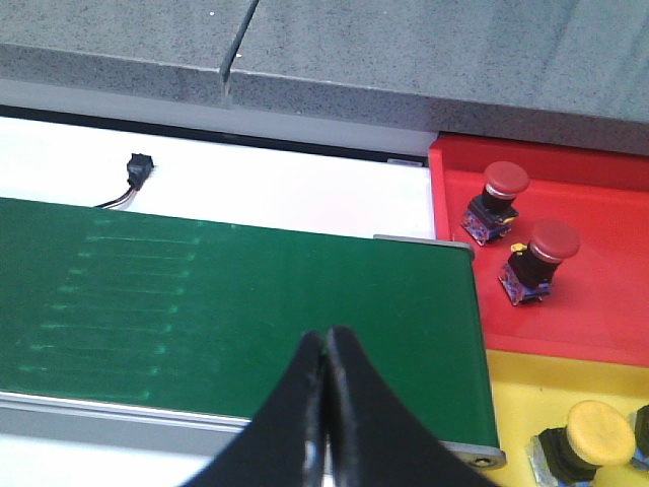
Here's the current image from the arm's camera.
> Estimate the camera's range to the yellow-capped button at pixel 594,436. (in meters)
approx. 0.288 meters
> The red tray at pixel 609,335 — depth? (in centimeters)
approx. 41.8 centimeters
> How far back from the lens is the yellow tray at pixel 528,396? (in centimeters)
approx. 38.0 centimeters
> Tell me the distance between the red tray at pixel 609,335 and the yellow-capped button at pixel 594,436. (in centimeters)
approx. 15.7 centimeters
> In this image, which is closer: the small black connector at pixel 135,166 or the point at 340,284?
the point at 340,284
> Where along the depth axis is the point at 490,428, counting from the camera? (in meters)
approx. 0.295 meters
